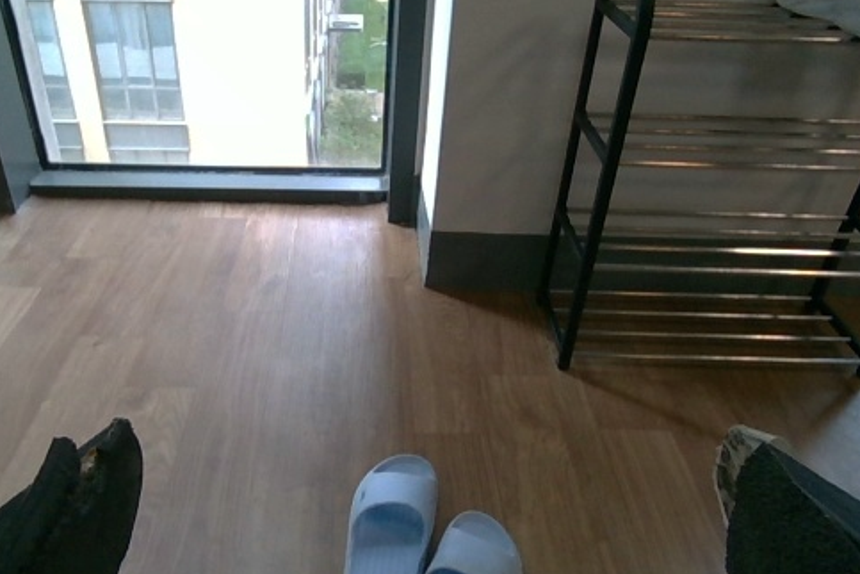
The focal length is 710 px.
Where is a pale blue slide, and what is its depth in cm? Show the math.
Position in the image: (397, 494)
Edge pixels: (347, 542), (426, 551)
Apparent size = sqrt((426 - 347)^2 + (551 - 542)^2) = 80 px
True size: about 8.1 cm
Depth = focal length * true size / apparent size = 710 * 8.1 / 80 = 71.9 cm
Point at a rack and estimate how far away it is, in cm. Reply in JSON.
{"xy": [757, 321], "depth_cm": 108.0}
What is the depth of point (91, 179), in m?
1.553
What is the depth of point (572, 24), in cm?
93.7
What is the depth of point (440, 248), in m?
1.148
